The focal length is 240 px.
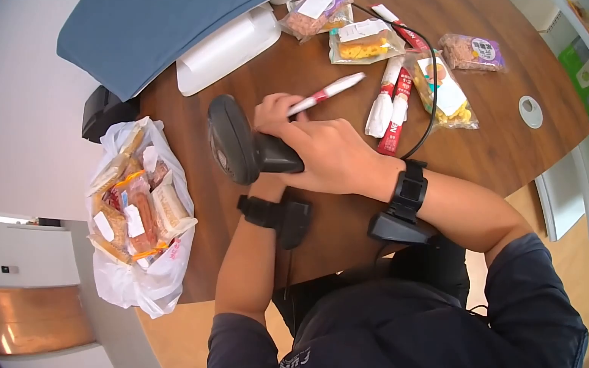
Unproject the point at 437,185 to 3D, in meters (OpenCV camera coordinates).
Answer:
(0.159, 0.002, 0.226)

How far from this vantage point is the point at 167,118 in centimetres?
46.9

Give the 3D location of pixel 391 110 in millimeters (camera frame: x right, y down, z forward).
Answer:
(137, -104, 301)

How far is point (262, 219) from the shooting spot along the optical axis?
30.8 cm

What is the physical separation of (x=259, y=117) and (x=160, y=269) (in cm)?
33.6

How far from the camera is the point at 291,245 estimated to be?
0.330 meters

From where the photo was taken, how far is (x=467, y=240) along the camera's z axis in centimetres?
21.6

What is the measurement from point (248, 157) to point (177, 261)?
279 millimetres

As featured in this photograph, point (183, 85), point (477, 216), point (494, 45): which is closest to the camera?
point (477, 216)

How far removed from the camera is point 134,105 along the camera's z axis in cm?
48.2

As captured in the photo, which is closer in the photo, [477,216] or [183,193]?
[477,216]

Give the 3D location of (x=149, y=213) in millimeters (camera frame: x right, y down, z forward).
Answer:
(-261, 55, 362)

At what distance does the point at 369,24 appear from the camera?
298mm

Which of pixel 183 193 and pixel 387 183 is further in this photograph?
pixel 183 193

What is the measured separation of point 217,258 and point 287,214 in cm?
17.2

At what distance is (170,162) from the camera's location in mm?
413

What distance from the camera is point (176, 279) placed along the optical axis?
364 mm

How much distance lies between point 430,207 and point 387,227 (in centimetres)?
5.4

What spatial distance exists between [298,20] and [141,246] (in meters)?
0.489

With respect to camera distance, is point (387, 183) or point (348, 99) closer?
point (387, 183)

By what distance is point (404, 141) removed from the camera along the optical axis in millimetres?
303

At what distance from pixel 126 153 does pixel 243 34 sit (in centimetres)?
35.3

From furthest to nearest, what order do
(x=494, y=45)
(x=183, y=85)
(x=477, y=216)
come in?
(x=183, y=85) → (x=494, y=45) → (x=477, y=216)
